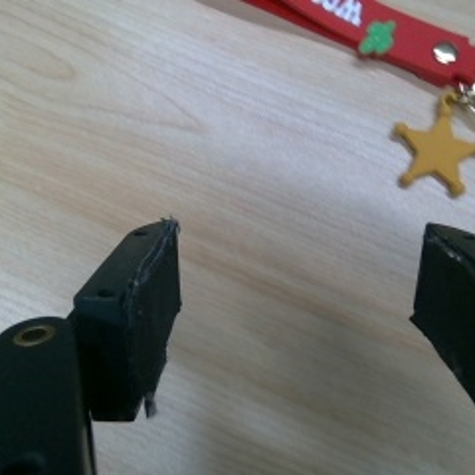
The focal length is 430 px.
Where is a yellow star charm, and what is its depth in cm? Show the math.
Pixel: (440, 149)
Edges: (423, 131), (462, 193)
Span in pixels = √((462 - 423)² + (193 - 131)²) = 73 px
True span ≈ 2.3 cm
Distance from the camera = focal length · true span / span in pixels = 430 · 2.3 / 73 = 13.5 cm
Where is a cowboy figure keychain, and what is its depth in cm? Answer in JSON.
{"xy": [390, 36], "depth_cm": 14.2}
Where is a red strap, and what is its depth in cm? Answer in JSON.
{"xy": [341, 22], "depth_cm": 14.3}
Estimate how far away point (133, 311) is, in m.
0.070
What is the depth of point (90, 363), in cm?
7.0
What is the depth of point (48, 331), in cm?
6.6
